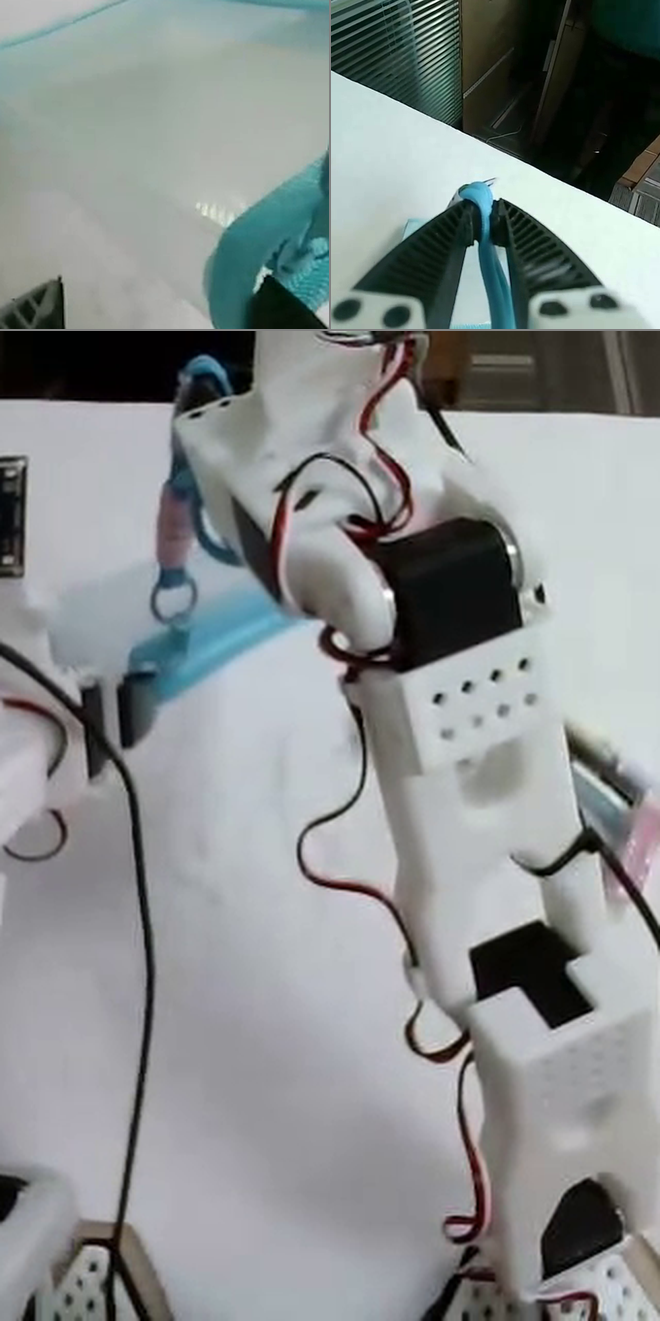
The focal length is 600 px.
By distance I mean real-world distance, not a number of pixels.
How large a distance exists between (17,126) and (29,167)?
0.02m

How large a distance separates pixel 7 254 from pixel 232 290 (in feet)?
0.50

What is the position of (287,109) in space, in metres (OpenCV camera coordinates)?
(0.054, -0.024, 0.276)

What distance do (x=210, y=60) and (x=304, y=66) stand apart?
43 mm

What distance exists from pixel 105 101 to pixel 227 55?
6.3 centimetres

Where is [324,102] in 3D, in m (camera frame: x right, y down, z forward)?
(0.070, -0.027, 0.277)

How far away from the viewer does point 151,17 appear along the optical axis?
308 millimetres

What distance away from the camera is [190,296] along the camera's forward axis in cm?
26.4

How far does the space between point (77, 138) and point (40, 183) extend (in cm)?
2.8

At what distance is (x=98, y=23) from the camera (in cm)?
30.2

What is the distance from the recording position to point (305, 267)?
0.13 metres

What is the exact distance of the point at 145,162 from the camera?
0.916ft

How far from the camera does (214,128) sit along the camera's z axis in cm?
27.8

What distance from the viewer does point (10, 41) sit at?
0.29 meters

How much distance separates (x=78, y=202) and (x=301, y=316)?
167 mm

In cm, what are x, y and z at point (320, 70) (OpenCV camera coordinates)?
(7.0, -4.3, 28.5)

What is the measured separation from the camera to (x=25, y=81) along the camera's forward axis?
0.925 ft

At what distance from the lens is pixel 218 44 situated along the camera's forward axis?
0.30 meters
